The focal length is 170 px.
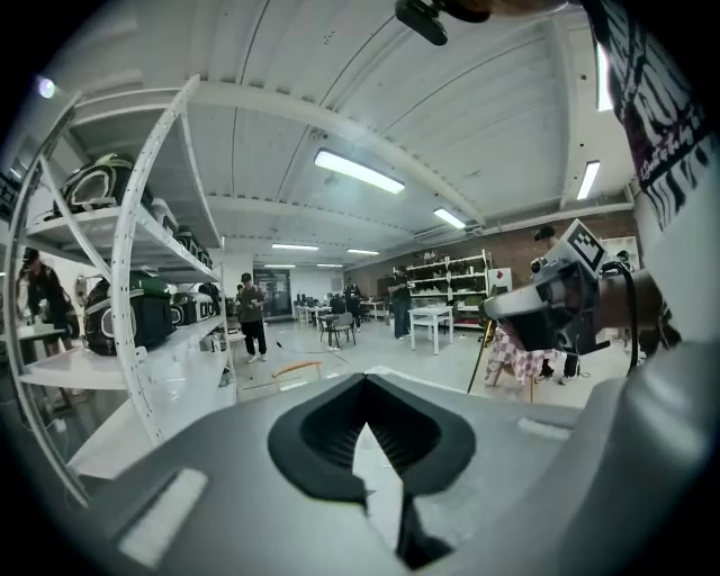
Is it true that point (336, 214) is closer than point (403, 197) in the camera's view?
No

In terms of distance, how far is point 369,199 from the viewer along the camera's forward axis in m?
2.914

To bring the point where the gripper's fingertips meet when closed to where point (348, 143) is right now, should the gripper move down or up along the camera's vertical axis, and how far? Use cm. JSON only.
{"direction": "up", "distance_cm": 172.1}

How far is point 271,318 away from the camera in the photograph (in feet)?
15.975

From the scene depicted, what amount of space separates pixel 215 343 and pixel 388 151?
8.885 ft

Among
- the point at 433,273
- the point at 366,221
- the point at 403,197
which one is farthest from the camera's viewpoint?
the point at 433,273

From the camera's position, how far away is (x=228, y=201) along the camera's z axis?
7.259 ft

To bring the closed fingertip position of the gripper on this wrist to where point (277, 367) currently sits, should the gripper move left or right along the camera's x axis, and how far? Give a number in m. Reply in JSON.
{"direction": "left", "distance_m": 1.377}

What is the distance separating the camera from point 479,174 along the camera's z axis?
202.9cm

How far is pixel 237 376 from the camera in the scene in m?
2.047

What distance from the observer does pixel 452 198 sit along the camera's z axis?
249.9 cm

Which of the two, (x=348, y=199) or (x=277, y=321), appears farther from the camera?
(x=277, y=321)

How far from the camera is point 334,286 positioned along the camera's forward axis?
525.0 centimetres

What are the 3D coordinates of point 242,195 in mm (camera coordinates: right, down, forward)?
(-1937, -1542, 2239)

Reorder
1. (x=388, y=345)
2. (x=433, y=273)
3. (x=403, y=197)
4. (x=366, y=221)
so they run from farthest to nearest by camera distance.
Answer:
(x=433, y=273) → (x=366, y=221) → (x=388, y=345) → (x=403, y=197)

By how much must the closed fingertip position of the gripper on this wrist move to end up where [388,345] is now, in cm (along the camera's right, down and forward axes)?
(56.3, 111.6, 326.0)

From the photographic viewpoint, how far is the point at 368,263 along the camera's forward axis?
17.841 feet

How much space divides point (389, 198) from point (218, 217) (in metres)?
3.400

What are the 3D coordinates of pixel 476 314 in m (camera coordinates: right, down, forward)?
(3.019, 0.661, 3.924)

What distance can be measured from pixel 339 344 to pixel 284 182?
3.161m

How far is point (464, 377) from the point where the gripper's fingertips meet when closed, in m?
2.406

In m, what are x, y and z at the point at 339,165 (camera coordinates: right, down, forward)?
(-0.225, -1.278, 1.525)

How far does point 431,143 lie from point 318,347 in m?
3.964

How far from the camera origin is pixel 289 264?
485.8 centimetres

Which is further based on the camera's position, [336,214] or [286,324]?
[286,324]

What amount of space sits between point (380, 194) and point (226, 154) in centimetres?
236.3

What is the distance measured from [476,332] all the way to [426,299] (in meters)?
1.594
